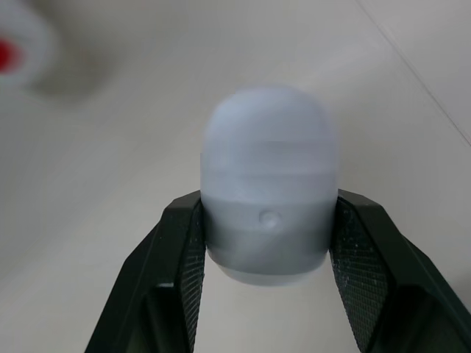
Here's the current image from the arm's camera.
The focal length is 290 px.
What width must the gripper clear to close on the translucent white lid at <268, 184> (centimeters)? The translucent white lid at <268, 184>: about 3.9 cm.
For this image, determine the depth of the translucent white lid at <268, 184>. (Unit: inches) It's 3.0 in away.
